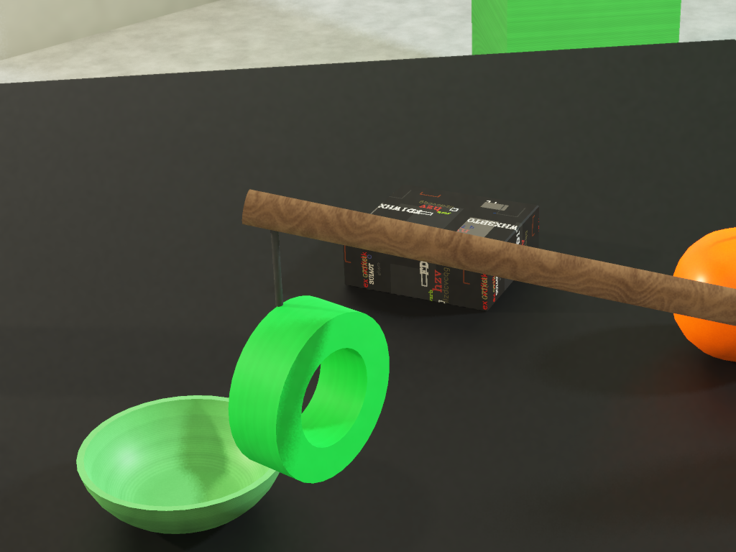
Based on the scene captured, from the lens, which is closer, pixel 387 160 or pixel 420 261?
pixel 420 261

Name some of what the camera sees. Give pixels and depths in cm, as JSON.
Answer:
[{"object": "box", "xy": [447, 216], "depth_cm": 84.2}, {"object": "bowl", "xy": [172, 466], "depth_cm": 67.6}]

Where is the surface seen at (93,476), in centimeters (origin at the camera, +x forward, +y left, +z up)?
(64.6, 11.4, -8.3)

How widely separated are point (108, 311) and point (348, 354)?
0.358 meters

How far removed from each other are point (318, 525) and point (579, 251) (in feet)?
0.942

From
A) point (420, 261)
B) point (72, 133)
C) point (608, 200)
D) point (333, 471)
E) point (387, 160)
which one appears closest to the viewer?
point (333, 471)

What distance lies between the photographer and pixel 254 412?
460 millimetres

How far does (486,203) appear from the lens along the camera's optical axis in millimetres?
856

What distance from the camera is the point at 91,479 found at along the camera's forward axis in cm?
64.1

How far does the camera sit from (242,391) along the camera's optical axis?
1.515ft

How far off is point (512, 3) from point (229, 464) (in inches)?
68.84

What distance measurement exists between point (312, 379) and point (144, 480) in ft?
0.369

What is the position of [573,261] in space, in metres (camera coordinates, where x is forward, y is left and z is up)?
(0.449, -0.060, 0.004)

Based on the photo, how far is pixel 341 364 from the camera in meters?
0.492

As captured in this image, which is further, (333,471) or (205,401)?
(205,401)

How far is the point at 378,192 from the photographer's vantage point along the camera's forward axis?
0.947m

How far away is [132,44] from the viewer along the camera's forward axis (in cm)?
330.2

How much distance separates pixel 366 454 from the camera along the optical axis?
0.688 metres
